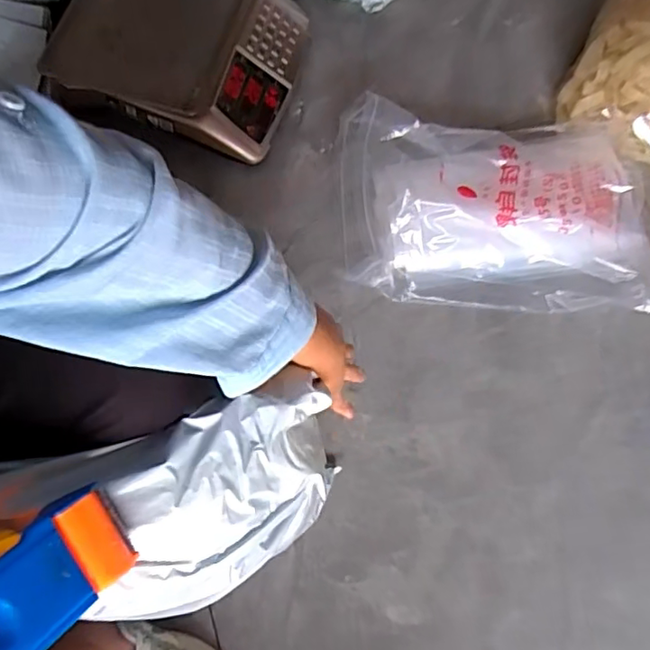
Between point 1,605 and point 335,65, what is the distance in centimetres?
91.5

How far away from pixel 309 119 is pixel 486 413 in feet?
1.684

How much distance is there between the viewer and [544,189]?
85.9 centimetres

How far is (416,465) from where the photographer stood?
78.0 centimetres

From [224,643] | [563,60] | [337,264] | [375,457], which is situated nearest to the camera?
[224,643]

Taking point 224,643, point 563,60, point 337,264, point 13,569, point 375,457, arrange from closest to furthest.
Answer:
point 13,569 < point 224,643 < point 375,457 < point 337,264 < point 563,60

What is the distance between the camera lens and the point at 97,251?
0.898 feet

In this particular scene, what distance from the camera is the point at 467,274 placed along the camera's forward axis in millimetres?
855

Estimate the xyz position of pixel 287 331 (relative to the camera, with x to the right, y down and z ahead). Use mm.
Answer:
(-29, 6, 396)

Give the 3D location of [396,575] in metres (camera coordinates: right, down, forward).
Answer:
(0.084, 0.317, 0.728)

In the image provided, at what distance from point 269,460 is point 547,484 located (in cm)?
51.0

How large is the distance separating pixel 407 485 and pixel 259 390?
0.412 m

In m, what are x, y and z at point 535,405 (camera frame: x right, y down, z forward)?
(0.278, 0.113, 0.821)

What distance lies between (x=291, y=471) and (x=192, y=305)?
16.0 centimetres

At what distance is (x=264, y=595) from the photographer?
699 mm

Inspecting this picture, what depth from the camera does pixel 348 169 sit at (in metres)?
0.899

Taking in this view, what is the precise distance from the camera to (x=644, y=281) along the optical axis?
0.851 m

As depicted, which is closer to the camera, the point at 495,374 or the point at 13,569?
the point at 13,569

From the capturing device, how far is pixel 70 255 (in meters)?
0.265

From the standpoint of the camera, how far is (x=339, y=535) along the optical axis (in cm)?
73.2

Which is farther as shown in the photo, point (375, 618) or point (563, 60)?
point (563, 60)

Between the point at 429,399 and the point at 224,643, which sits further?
the point at 429,399

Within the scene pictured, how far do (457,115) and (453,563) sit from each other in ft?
2.238
